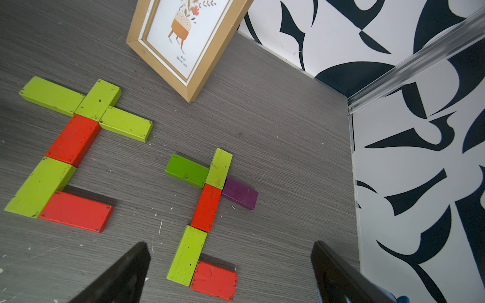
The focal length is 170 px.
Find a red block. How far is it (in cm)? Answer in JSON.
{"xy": [68, 209], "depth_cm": 19.2}
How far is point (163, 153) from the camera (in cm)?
26.1
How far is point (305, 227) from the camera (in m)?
0.305
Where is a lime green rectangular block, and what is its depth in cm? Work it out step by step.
Location: (41, 92)
Edges: (46, 107), (56, 84)
Size in pixels = √((56 − 46)² + (107 − 84)²) = 25 px
Actual size ≈ 3.3 cm
Distance = focal length × actual size / size in pixels = 170 × 3.3 / 25 = 22.4 cm
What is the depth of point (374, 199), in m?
0.397
